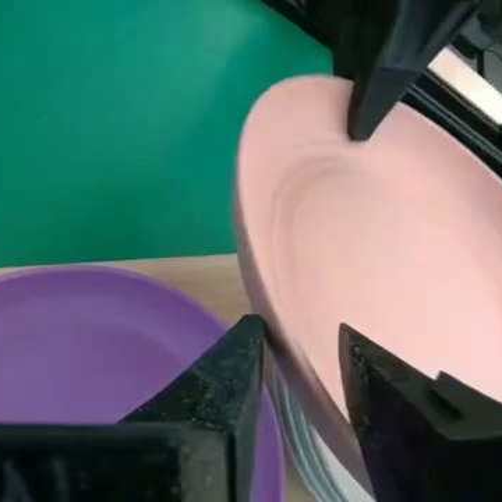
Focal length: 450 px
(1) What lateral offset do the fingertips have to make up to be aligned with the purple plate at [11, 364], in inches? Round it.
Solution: 5 in left
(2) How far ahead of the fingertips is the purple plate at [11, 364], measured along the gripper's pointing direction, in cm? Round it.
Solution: 8 cm
